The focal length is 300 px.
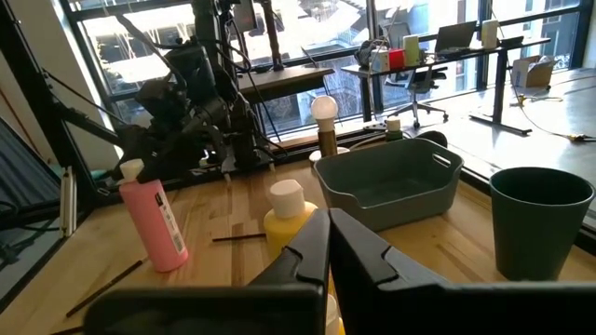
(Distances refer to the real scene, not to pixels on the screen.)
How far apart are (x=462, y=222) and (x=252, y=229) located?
318mm

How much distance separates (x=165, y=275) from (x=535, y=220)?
17.59 inches

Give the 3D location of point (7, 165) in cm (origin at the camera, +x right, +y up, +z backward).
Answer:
(-239.1, 1.2, -240.8)

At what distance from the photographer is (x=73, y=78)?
116.26 inches

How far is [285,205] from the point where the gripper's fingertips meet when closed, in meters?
0.14

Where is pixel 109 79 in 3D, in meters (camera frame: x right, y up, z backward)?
(-2.116, 0.948, -3.243)

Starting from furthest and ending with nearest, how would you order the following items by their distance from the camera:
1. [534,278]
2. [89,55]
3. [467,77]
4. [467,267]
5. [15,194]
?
[467,77], [89,55], [15,194], [467,267], [534,278]

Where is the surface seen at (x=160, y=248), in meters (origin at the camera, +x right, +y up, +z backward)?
(-0.200, -0.114, -0.417)

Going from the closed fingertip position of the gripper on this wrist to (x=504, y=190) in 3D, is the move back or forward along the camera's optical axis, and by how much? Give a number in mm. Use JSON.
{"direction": "forward", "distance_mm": 216}

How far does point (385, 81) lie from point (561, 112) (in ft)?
5.74

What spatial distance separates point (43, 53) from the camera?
283.8cm

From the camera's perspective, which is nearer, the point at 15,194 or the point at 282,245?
the point at 282,245

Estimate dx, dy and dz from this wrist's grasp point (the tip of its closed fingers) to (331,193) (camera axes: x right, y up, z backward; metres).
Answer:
(0.028, -0.017, -0.304)

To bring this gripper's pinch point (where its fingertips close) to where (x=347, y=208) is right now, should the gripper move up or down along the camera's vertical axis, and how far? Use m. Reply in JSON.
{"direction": "down", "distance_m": 0.039}

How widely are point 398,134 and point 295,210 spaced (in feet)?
1.34

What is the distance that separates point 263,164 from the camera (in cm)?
71.6

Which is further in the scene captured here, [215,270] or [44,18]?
[44,18]

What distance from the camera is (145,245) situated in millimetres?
418

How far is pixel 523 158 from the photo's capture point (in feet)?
7.39

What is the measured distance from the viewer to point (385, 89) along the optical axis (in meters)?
3.44

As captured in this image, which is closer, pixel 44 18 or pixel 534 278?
pixel 534 278

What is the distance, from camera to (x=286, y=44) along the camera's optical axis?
335.4 centimetres

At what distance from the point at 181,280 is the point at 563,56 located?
17.792 ft

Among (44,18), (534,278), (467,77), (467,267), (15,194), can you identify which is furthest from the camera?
(467,77)

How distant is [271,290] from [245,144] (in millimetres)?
689

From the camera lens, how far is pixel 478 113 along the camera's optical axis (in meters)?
3.26

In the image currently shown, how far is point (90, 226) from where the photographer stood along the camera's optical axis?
598 millimetres
